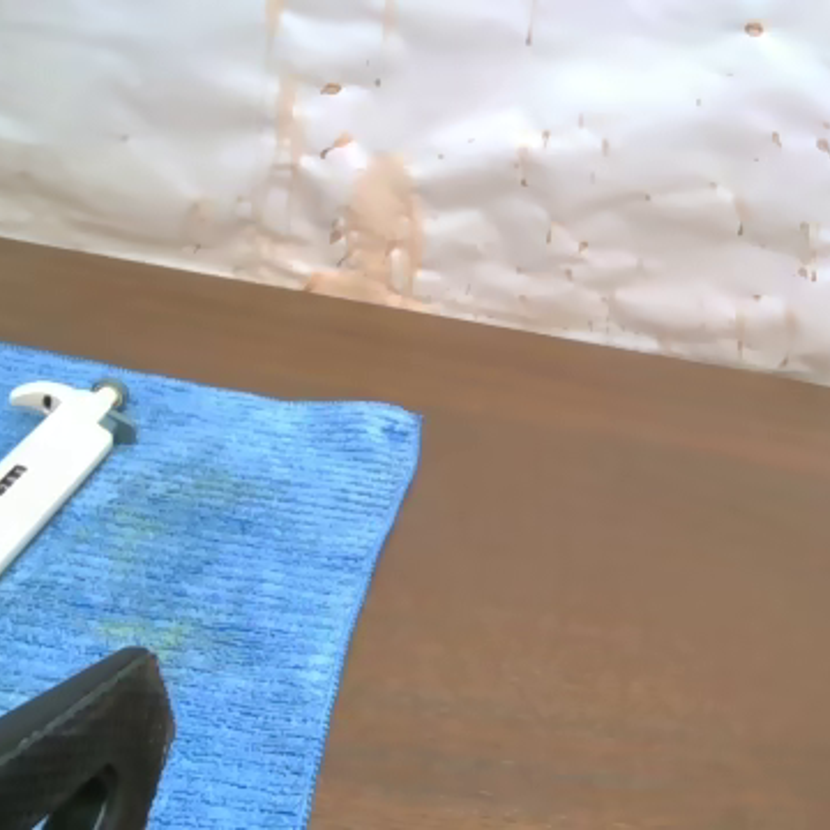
1. How much left-right adjustment before the fingers are lined up with the cloth located at 259,531? No need to be exact.
It comes to 127 millimeters left.
2. fingertips—the pipette located at 8,499 distance? No need to be exact.
Around 300 millimeters, I'd say.
3. By how much should the gripper move forward to bring its tips level with the cloth located at 259,531? No need to be exact.
I'd say 213 millimeters.
